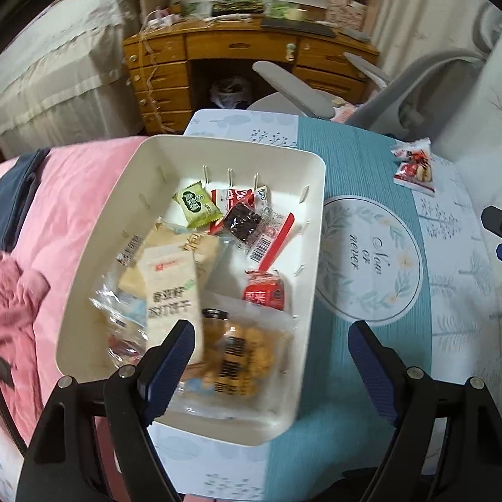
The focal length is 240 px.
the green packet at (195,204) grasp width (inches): 1.7
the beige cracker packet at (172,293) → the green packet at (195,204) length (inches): 5.7
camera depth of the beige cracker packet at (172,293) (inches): 8.2
